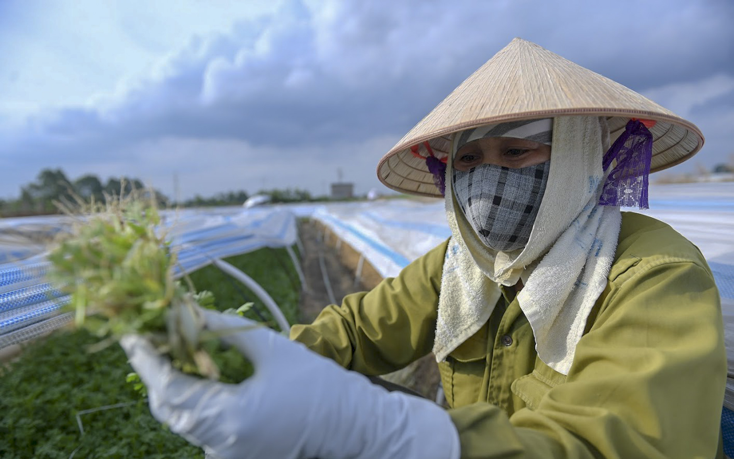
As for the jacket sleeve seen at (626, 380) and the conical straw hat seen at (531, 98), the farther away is the conical straw hat.
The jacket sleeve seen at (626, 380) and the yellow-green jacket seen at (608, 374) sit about 2.3 cm from each other.
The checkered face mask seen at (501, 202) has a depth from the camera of 68.5 cm.
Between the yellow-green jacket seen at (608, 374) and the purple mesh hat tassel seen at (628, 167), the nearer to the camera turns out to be the yellow-green jacket.
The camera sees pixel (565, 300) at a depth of 64.2 cm.
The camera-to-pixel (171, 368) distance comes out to 39.6 cm.
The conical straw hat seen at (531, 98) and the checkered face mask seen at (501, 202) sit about 14.5 cm from each other.
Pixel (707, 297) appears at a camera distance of 54.4 cm.
